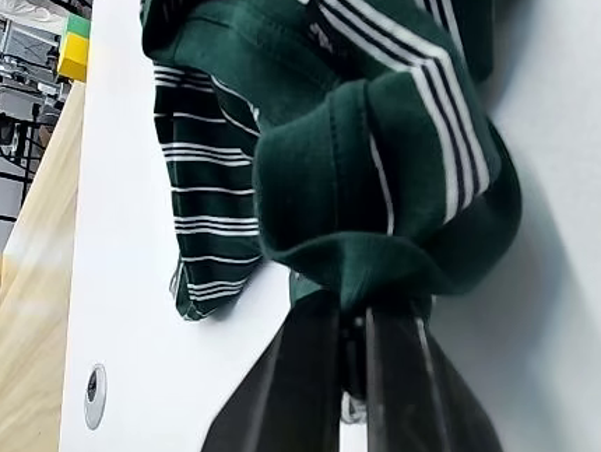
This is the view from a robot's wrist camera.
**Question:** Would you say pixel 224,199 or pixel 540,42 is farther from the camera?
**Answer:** Looks like pixel 224,199.

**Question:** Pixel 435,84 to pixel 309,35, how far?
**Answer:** Estimated: 0.036 m.

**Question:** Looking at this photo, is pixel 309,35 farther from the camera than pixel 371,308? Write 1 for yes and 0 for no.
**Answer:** 1

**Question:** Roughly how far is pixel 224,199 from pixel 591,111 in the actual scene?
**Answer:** About 0.162 m apart.

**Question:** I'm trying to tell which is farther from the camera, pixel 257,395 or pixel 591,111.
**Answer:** I'd go with pixel 591,111.

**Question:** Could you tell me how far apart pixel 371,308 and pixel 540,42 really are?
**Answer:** 0.112 m

